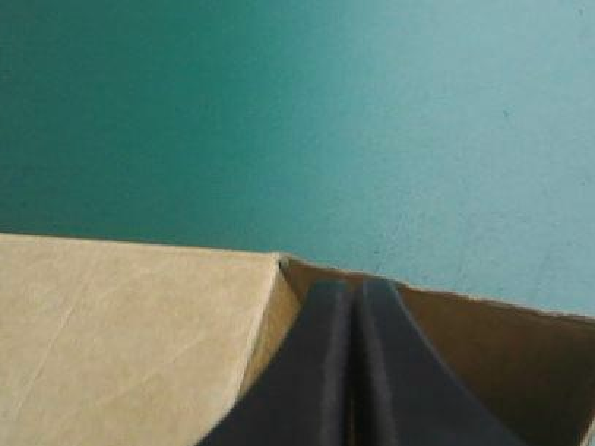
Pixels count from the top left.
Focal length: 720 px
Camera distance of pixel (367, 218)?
about 43.1 cm
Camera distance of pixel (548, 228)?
about 40.9 cm
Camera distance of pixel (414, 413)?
about 8.1 cm
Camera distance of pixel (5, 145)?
about 49.4 cm
